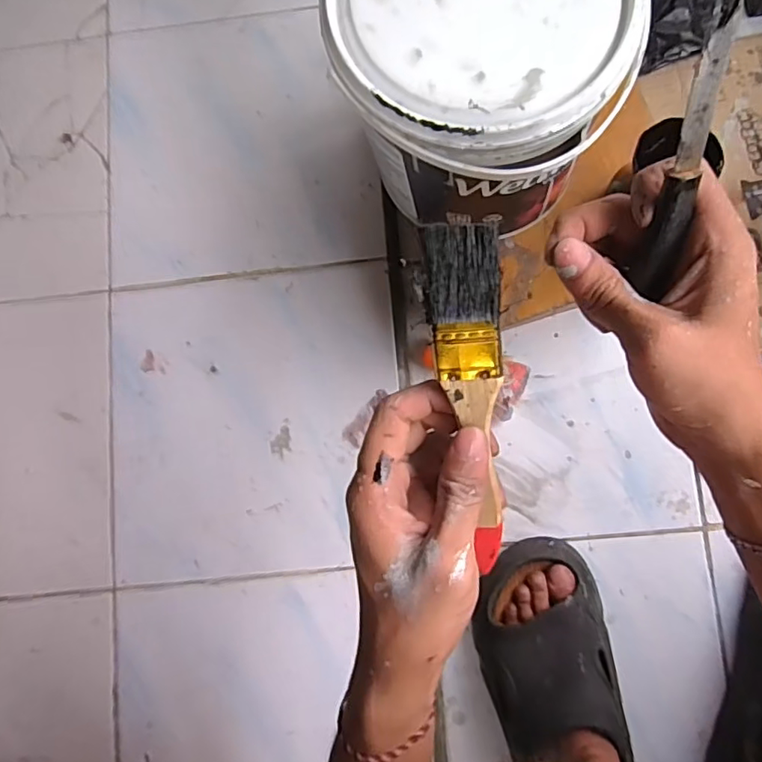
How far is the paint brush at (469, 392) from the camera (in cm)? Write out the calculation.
Edges: (458, 219), (482, 574)
True size parallel to the image plane ~ 16.5 cm
Apparent size = sqrt((482 - 458)**2 + (574 - 219)**2) = 356 px
Focal length ~ 570 px
Distance = focal length * true size / apparent size = 570 * 16.5 / 356 = 26.4 cm
